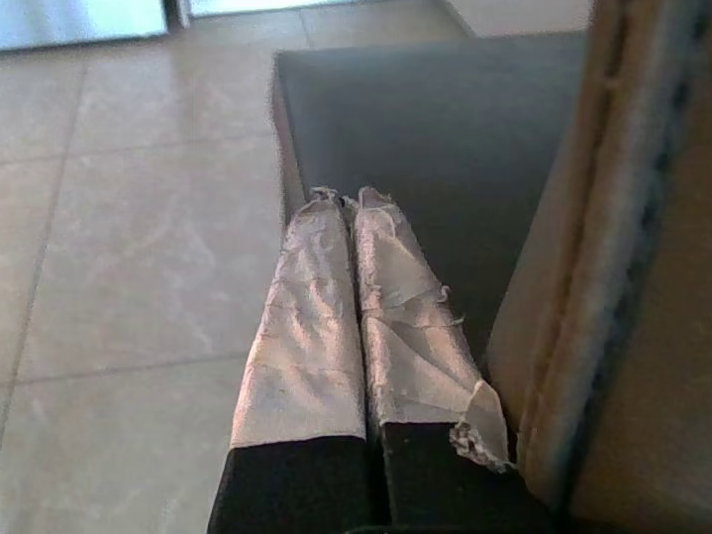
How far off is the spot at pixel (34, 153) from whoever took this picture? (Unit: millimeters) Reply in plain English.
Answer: The range from the camera to the spot at pixel (34, 153) is 1162 mm.
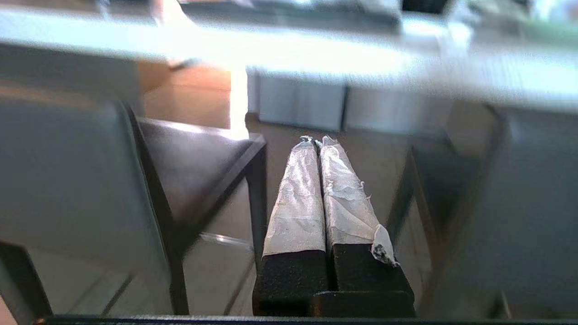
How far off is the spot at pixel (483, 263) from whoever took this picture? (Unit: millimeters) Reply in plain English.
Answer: The range from the camera to the spot at pixel (483, 263) is 376 mm.
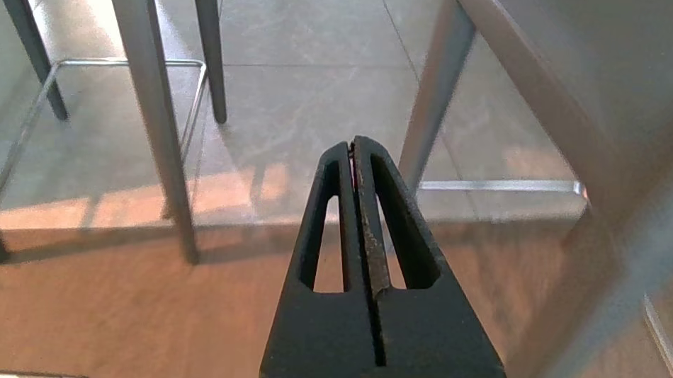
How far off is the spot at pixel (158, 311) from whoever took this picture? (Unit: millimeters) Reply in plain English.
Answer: The range from the camera to the spot at pixel (158, 311) is 767 mm.
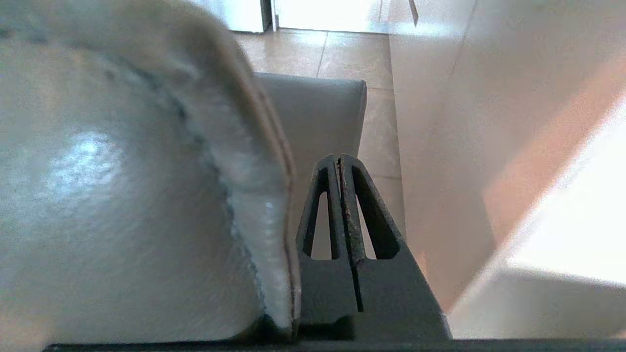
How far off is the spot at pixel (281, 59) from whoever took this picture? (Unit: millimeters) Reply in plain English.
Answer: The range from the camera to the spot at pixel (281, 59) is 1416 mm.
